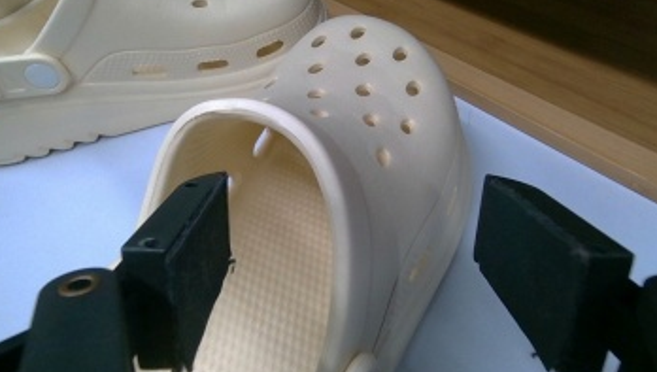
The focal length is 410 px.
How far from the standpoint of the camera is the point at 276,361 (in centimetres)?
15.1

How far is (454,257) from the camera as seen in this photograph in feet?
0.633

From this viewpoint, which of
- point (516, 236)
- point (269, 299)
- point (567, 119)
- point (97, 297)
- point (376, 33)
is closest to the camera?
point (97, 297)

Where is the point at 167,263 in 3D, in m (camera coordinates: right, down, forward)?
(-0.027, 0.013, 0.067)

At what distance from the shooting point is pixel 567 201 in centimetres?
20.4

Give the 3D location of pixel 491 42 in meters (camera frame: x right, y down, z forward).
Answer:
(0.109, -0.096, 0.275)

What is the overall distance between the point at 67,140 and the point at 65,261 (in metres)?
0.083

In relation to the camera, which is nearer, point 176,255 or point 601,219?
point 176,255

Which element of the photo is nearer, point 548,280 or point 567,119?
point 548,280

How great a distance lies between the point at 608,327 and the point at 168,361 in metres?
0.075

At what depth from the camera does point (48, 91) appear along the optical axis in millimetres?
220

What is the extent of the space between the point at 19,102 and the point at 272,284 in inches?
7.18

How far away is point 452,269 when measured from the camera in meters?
0.190

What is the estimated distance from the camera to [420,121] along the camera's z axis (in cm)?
16.7

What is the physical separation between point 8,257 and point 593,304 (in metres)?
0.261

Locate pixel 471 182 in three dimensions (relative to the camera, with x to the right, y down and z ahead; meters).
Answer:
(0.071, -0.002, 0.208)

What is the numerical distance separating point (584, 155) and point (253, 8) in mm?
194

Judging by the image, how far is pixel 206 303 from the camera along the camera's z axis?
85 millimetres

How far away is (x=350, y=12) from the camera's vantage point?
31.3cm

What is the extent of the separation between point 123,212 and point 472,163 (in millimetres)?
193

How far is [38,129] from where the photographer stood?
0.236m

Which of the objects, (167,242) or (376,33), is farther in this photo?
(376,33)

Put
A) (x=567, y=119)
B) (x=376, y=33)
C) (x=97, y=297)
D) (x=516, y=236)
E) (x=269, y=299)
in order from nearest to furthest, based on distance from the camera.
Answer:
(x=97, y=297), (x=516, y=236), (x=269, y=299), (x=376, y=33), (x=567, y=119)
